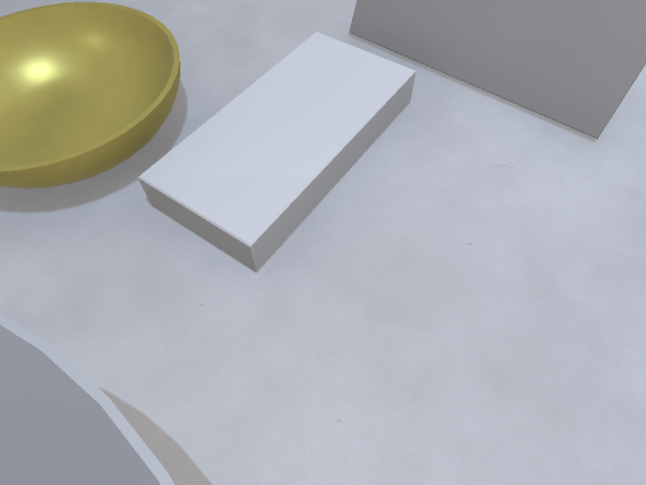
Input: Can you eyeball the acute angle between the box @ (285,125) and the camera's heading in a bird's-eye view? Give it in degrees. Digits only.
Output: 36
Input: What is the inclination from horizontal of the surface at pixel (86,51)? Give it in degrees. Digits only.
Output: 49
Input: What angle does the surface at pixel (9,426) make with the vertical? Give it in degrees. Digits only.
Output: 34
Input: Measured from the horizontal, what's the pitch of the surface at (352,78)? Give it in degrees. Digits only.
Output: 0
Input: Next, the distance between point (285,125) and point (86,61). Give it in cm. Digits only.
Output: 14.3
